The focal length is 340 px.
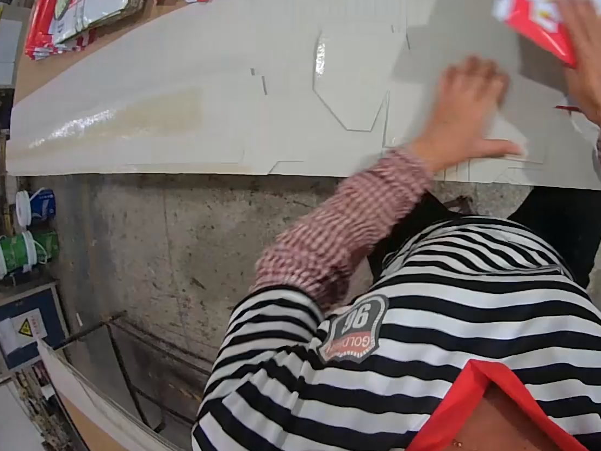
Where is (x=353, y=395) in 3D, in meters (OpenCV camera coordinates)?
(0.028, 0.107, 0.189)

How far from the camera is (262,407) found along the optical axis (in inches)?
7.76

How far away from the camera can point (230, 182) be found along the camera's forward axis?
1503 mm

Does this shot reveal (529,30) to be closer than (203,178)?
Yes

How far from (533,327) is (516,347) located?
0.064 feet

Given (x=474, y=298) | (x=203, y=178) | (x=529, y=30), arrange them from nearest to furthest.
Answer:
(x=474, y=298) → (x=529, y=30) → (x=203, y=178)

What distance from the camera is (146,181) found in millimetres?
1851

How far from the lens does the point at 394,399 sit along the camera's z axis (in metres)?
0.176

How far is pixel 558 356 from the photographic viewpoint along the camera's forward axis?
15.6 cm

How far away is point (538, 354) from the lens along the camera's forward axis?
163 mm

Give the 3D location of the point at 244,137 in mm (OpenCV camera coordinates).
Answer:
(-101, -147, 559)

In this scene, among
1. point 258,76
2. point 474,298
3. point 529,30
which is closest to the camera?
point 474,298

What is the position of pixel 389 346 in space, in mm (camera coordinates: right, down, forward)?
(56, 82, 207)

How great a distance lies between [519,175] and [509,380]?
0.319 meters

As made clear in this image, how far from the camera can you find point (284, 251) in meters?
0.387

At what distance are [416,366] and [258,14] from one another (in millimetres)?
583

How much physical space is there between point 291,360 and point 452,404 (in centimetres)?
11.6

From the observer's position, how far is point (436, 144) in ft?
1.192

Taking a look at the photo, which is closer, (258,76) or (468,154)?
(468,154)

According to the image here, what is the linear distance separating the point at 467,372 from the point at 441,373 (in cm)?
1.7

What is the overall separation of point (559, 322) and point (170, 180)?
1842 millimetres

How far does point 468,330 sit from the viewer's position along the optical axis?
0.193m
